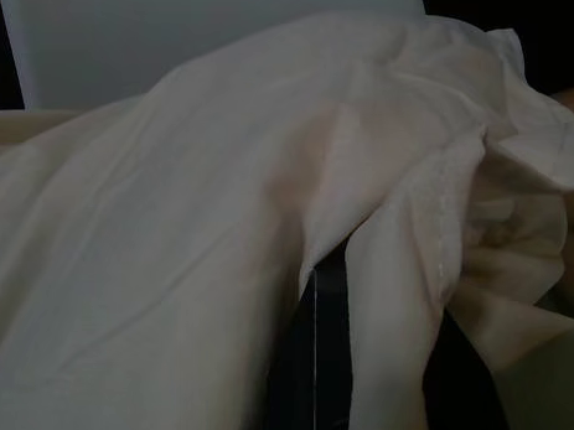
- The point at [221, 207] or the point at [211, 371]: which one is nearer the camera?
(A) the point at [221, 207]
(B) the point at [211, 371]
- B
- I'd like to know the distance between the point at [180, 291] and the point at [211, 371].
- 1.7 centimeters
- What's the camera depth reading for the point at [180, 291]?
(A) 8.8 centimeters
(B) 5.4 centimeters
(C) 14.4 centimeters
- A
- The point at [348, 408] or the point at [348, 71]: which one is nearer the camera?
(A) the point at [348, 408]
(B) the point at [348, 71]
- A
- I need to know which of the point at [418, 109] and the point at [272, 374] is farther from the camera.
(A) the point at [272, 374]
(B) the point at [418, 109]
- B
